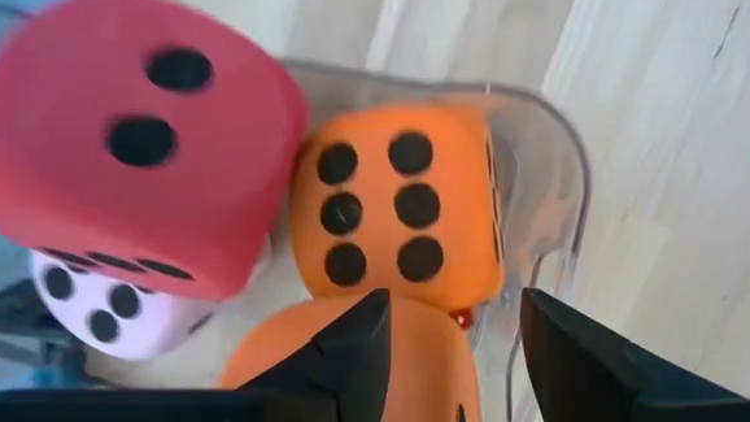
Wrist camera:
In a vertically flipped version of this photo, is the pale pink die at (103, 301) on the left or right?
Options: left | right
left
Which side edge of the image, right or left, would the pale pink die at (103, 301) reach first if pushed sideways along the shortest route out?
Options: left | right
left
